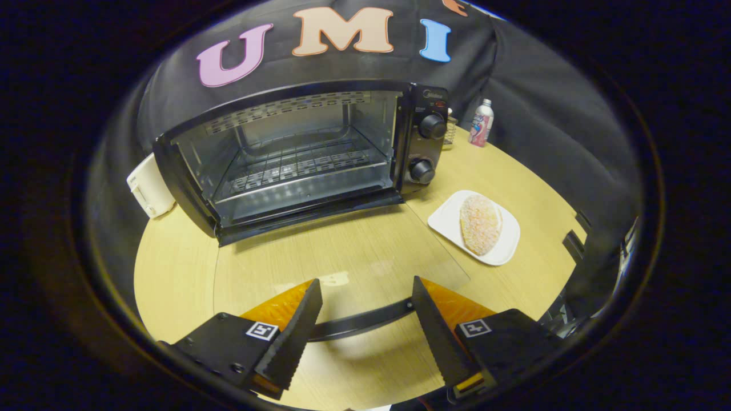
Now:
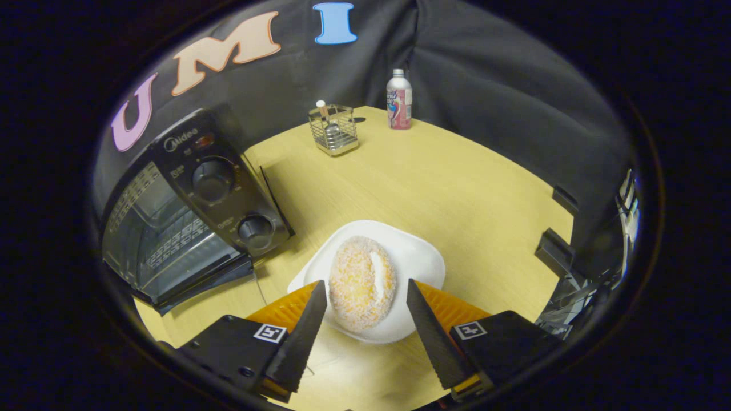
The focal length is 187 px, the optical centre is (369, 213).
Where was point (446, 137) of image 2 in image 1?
[509, 158]
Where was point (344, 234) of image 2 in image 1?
[459, 196]
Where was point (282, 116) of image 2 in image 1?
hidden
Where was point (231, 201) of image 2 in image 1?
[427, 143]
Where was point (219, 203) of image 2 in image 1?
[422, 141]
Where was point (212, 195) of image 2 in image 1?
[427, 134]
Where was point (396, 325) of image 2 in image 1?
[498, 251]
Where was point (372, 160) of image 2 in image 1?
[463, 160]
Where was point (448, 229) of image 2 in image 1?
[515, 209]
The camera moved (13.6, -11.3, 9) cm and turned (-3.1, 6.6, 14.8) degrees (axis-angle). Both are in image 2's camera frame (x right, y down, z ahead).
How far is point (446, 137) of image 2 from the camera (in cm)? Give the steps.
Same point in image 1: (509, 158)
Lens distortion: too large to triangulate
Depth: about 38.7 cm
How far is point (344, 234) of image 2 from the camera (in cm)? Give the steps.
Same point in image 1: (459, 196)
Lens distortion: too large to triangulate
Depth: about 21.9 cm
